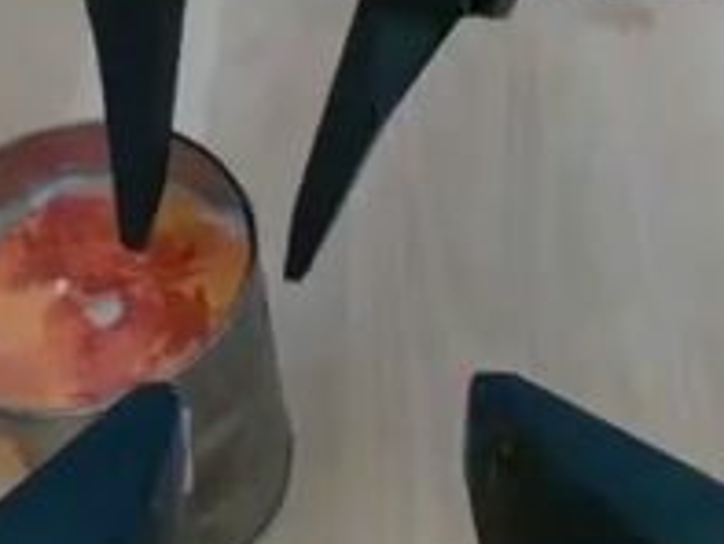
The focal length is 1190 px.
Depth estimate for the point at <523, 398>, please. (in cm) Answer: Somewhere near 10.3 cm.
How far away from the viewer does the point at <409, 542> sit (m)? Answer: Estimated at 0.292 m.
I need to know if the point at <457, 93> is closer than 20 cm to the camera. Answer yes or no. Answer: no
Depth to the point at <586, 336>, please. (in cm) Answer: That's 32.4 cm.
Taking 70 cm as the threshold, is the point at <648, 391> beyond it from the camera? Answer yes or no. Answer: no
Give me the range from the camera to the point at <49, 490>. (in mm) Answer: I'd say 80 mm.
